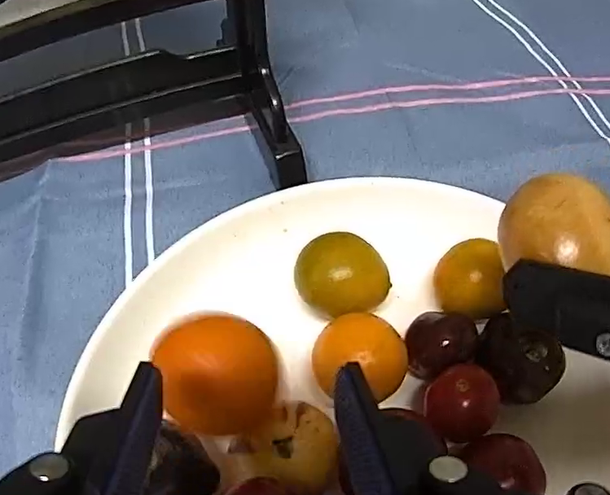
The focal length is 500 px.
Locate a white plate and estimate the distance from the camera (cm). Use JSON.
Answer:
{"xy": [164, 283], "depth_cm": 21.4}

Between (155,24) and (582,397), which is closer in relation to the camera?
(582,397)

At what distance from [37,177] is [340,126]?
7.76 inches

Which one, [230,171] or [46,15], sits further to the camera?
[230,171]

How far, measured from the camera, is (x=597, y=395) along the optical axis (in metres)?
0.193

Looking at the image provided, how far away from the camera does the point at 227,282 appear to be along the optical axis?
0.737ft

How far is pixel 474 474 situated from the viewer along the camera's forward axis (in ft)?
0.258

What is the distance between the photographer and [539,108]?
0.306m

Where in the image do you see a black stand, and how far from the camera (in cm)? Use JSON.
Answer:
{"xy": [269, 120], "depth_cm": 27.8}

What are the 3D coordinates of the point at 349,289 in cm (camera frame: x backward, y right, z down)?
(-20.7, 1.9, 1.7)

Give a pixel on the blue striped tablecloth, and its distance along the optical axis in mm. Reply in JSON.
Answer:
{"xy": [450, 72], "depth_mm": 329}

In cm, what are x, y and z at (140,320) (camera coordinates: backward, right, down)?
(-20.5, -7.0, 3.1)

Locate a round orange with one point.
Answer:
[217,371]

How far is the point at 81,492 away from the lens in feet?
0.231

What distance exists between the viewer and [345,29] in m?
0.365

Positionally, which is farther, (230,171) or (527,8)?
(527,8)

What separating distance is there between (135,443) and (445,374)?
5.00 inches

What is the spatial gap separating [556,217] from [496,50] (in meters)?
0.275

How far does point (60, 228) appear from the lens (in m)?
0.265

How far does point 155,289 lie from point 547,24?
382 millimetres

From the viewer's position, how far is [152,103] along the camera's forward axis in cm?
28.8
